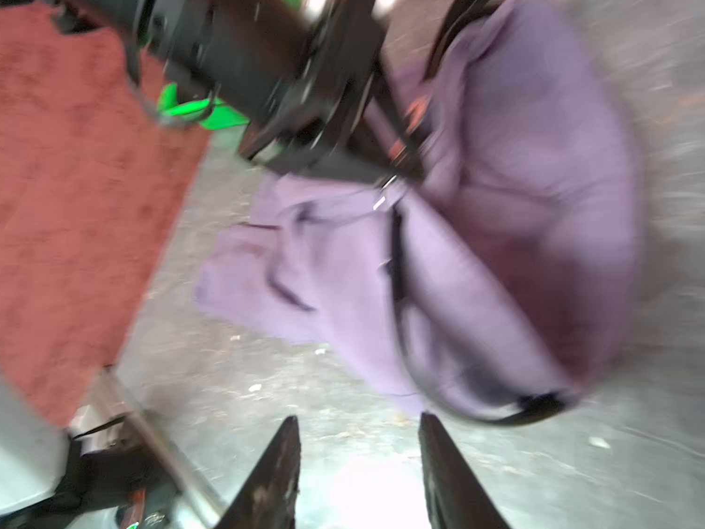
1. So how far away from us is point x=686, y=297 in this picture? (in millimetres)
188
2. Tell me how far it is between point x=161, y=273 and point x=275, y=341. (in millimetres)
401
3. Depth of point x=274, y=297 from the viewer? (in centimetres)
35
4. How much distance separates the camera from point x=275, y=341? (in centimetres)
39
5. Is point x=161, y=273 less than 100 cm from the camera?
Yes
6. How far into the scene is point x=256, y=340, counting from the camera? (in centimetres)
41
